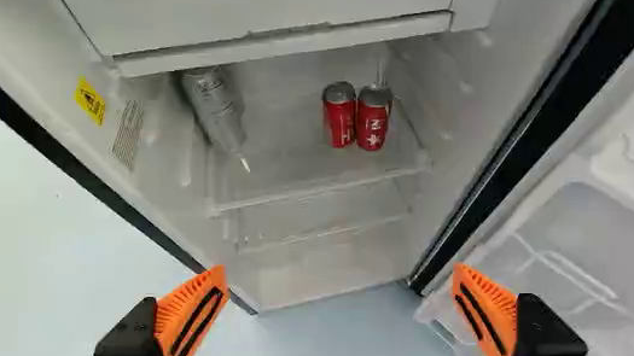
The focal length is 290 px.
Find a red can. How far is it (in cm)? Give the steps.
Position in the image: (339, 99)
Opposite edges: (339, 82), (339, 146)
Span in pixels = 146 − 82 = 64 px
True span ≈ 10.5 cm
Distance from the camera = focal length × true span ÷ span in pixels = 290 × 10.5 ÷ 64 = 47.6 cm
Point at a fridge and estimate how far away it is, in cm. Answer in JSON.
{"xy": [540, 36], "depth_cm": 25.7}
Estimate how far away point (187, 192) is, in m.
0.40
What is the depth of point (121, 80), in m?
0.28
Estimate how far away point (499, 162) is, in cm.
37.2
